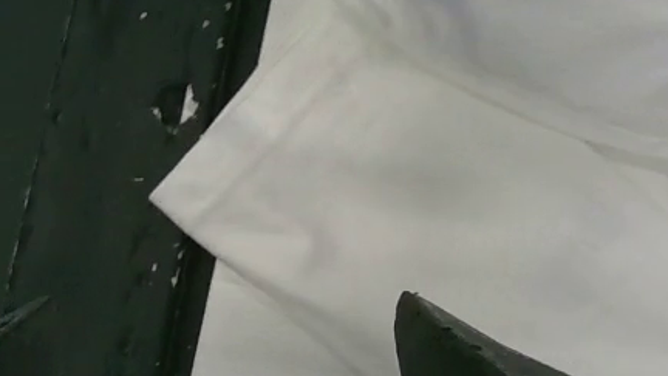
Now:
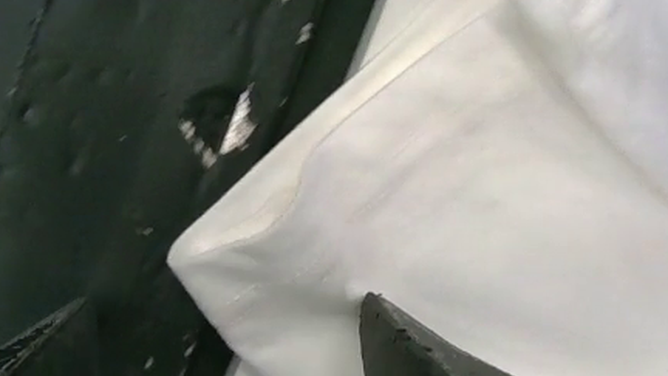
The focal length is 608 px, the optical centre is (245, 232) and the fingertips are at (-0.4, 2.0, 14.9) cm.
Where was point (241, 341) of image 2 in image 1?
[210, 241]
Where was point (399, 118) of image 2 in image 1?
[291, 82]
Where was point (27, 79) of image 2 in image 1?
[56, 97]
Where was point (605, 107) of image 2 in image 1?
[413, 48]
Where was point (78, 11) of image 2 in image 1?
[81, 55]
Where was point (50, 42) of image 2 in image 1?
[67, 75]
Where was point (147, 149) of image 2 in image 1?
[134, 128]
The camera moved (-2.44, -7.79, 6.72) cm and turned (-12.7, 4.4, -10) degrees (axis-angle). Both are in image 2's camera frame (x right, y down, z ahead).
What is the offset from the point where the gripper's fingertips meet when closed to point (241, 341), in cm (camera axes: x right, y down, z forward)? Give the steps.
Match in image 1: (210, 241)
Lens distortion: small
Without the rotation = (210, 241) rotated by (12.7, -4.4, 10) degrees = (173, 94)
Parallax in y = 94 - 341 = -247 px
Pixels from centre = 94 - 232 = -138 px
Depth = (focal length × move down - pixels from centre × move ahead) / parallax = (608 × (-7.79) - (-138) × 6.72) / (-247) = (-4736.32 - (-927.36)) / (-247) = -3808.96 / (-247) = 15.4 cm
Right of the camera = (x - centre x) × depth / focal length = (241 - 245) × 15.4 / 608 = -0.1 cm
Down from the camera = (y - centre y) × depth / focal length = (341 - 232) × 15.4 / 608 = 2.8 cm
Offset = (right, down, depth) - fingertips = (-0.1, 2.8, 15.4) - (-0.4, 2.0, 14.9) = (0.3, 0.8, 0.5) cm
Is that point where the fingertips would close? yes
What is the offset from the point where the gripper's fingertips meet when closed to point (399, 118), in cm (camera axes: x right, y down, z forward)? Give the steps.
Match in image 1: (291, 82)
Lens distortion: small
Without the rotation = (291, 82) rotated by (12.7, -4.4, 10) degrees = (286, -63)
Parallax in y = -63 - 118 = -181 px
Pixels from centre = -63 - 232 = -295 px
Depth = (focal length × move down - pixels from centre × move ahead) / parallax = (608 × (-7.79) - (-295) × 6.72) / (-181) = (-4736.32 - (-1982.4)) / (-181) = -2753.92 / (-181) = 15.2 cm
Right of the camera = (x - centre x) × depth / focal length = (399 - 245) × 15.2 / 608 = 3.8 cm
Down from the camera = (y - centre y) × depth / focal length = (118 - 232) × 15.2 / 608 = -2.9 cm
Offset = (right, down, depth) - fingertips = (3.8, -2.9, 15.2) - (-0.4, 2.0, 14.9) = (4.2, -4.9, 0.3) cm
Is that point where the fingertips would close? no
